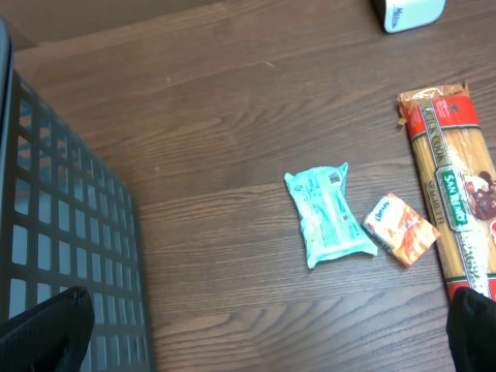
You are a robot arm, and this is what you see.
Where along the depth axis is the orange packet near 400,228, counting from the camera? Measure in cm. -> Looks like 38.6 cm.
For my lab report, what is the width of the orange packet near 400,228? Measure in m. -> Best guess: 0.073 m.
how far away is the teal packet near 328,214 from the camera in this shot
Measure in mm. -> The camera is 406 mm from the teal packet near 328,214.
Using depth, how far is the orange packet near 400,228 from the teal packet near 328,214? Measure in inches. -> Best guess: 3.3 in.
